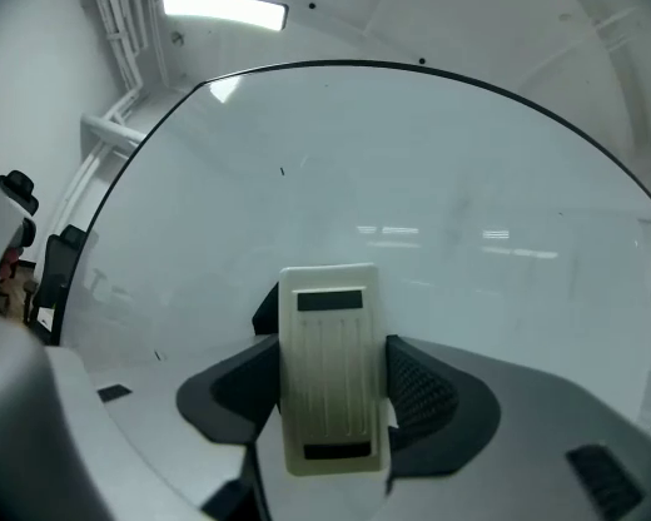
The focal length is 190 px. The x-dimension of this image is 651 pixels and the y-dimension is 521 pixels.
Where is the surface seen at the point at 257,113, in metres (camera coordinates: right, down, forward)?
(-0.095, -0.198, 0.207)

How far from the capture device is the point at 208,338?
127mm

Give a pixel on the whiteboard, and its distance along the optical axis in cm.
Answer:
(430, 179), 13.5 cm

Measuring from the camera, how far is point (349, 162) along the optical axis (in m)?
0.15

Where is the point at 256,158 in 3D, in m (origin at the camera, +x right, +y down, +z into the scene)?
(-0.073, -0.106, 0.175)

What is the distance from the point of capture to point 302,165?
0.16m

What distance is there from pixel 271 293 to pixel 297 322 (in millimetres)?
45

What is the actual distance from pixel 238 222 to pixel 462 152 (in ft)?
0.71

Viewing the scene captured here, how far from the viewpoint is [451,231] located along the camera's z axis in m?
0.12

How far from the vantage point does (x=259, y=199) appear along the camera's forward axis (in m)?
0.16

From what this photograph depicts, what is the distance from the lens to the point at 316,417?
83mm

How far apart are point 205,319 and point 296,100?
0.27 meters

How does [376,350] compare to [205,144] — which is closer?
[376,350]

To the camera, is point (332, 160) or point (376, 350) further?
point (332, 160)

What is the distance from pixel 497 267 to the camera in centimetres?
10.6

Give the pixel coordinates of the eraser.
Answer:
(329,367)

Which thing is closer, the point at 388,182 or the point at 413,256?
the point at 413,256

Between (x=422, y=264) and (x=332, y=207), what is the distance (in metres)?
0.08

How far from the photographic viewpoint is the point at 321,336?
9.0 cm
